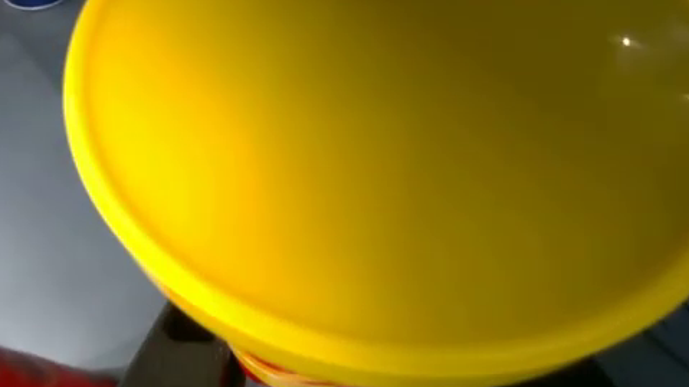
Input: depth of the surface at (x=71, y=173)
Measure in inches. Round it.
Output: Close to 11 in.
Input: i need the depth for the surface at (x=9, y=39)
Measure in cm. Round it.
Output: Close to 34 cm.
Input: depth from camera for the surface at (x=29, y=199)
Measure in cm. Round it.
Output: Roughly 28 cm.
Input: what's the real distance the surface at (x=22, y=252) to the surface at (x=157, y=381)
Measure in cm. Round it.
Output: About 24 cm.
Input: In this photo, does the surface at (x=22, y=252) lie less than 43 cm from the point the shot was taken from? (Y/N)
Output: Y
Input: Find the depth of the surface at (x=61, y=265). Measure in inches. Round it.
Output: 10 in, roughly.
